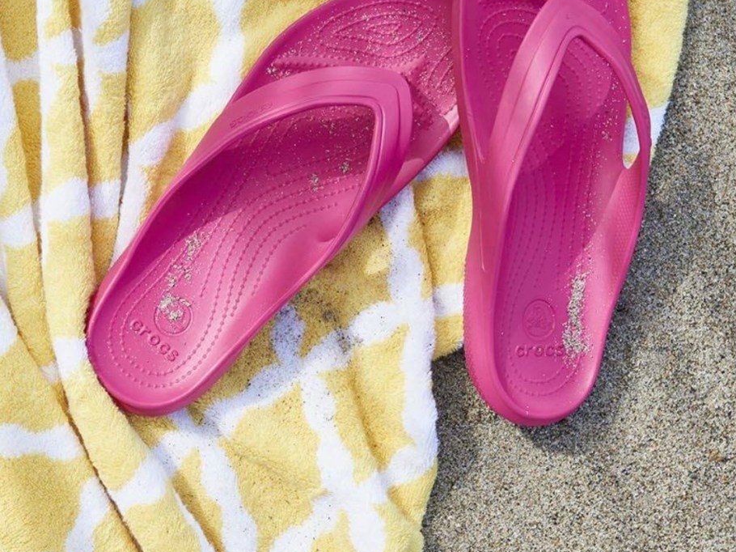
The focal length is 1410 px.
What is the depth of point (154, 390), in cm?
69.1
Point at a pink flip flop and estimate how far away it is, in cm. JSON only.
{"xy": [544, 147], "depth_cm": 72.1}
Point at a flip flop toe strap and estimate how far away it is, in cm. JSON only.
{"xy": [539, 87], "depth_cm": 65.6}
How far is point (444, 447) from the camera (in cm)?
72.1
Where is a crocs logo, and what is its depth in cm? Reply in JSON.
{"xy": [153, 340], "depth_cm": 69.8}
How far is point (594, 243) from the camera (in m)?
0.72
